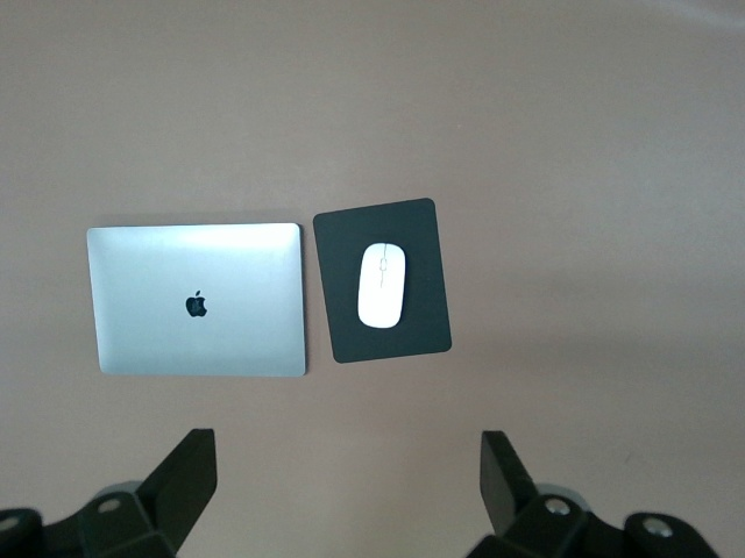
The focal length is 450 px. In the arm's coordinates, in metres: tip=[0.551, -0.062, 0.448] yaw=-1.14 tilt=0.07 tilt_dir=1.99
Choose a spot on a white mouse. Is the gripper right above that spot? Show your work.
White mouse: pixel (384, 260)
Going straight down, the gripper lands at: (392, 302)
Error right in the picture: about -0.009 m
Error up in the picture: about 0.055 m
Picture right, in the arm's axes = (cos(yaw), sin(yaw)) = (cos(-1.14), sin(-1.14)) = (0.418, -0.909)
Picture up, in the arm's axes = (-sin(yaw), cos(yaw)) = (0.909, 0.418)
Move = error right * picture right + error up * picture up = -0.009 * (0.418, -0.909) + 0.055 * (0.909, 0.418) = (0.046, 0.031) m
New position = tip + move = (0.551, -0.062) + (0.046, 0.031) = (0.597, -0.031) m
Distance to move = sqrt(0.046^2 + 0.031^2) = 0.055 m
Lined up (within 0.02 m)? 0.055 >= 0.02, so no
